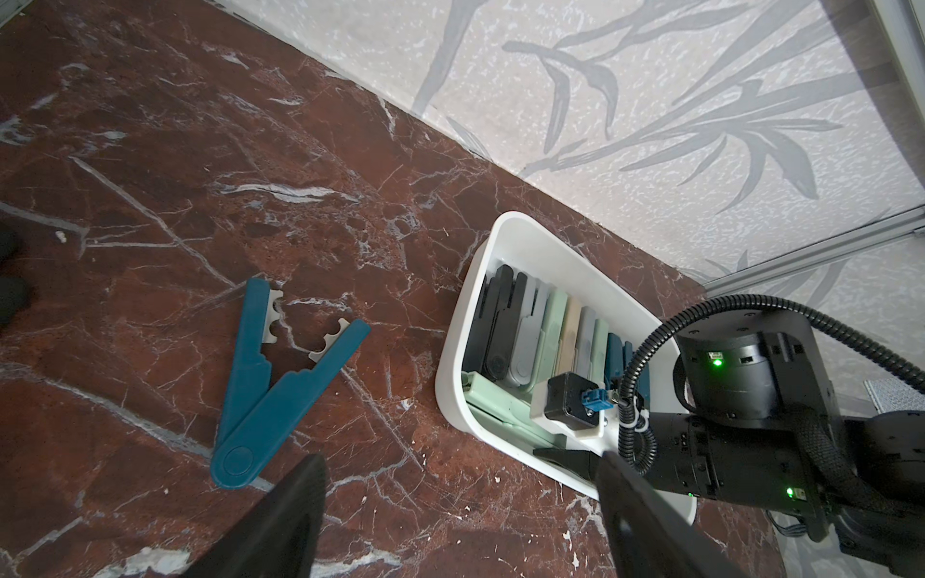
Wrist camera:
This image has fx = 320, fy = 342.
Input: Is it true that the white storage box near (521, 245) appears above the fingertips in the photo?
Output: Yes.
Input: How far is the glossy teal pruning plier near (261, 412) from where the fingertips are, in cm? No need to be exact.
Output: Around 20 centimeters to the glossy teal pruning plier near (261, 412).
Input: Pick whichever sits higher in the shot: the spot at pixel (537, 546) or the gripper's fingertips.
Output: In the shot, the gripper's fingertips appear higher than the spot at pixel (537, 546).
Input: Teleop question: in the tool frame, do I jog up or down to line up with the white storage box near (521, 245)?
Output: In the end effector's frame, the vertical direction toward the white storage box near (521, 245) is down.
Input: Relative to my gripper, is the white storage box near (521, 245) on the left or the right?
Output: It's right for the white storage box near (521, 245).
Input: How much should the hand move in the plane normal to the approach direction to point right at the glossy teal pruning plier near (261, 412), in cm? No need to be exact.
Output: The in-plane displacement from the gripper axis to the glossy teal pruning plier near (261, 412) amounts to 14 centimeters left and 9 centimeters down.
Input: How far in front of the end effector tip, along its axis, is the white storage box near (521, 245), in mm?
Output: Still 326 millimeters.
